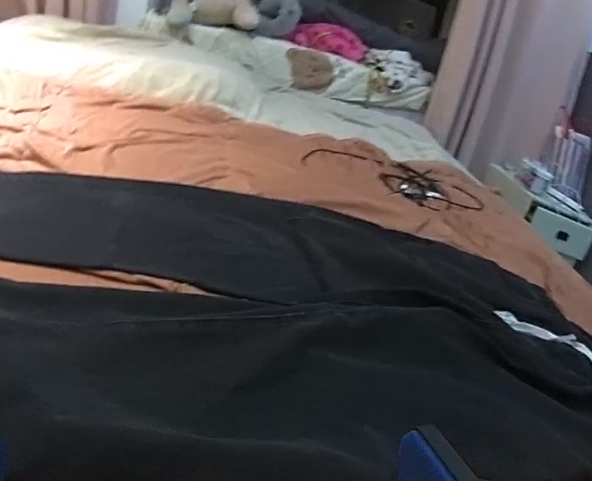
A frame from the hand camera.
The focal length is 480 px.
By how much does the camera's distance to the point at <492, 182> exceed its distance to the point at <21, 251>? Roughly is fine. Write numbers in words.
Fifty-four inches
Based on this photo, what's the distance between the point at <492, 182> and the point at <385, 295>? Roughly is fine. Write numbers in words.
Fifty-eight inches
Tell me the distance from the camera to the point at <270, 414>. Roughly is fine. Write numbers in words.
Fourteen inches
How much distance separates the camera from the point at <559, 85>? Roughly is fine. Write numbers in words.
Sixty-nine inches
